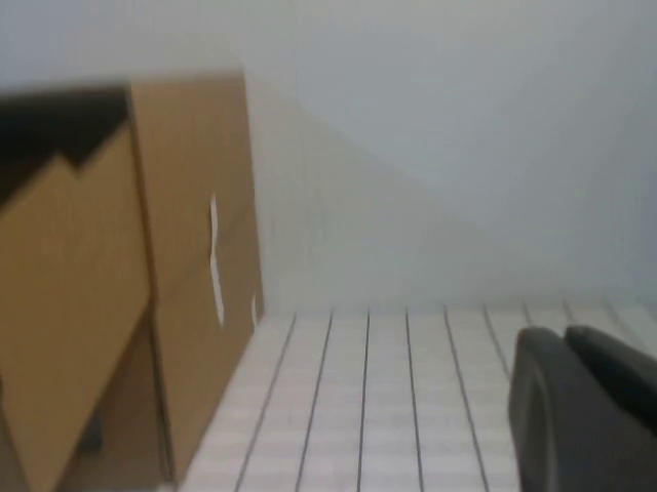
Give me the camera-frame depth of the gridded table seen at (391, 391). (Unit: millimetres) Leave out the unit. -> 567
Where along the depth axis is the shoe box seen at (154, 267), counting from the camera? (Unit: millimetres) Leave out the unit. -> 446
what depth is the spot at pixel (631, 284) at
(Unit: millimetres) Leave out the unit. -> 688
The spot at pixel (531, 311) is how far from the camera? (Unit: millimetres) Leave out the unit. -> 702
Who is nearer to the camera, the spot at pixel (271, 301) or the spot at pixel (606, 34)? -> spot at pixel (606, 34)
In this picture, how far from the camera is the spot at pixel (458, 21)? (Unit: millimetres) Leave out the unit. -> 620
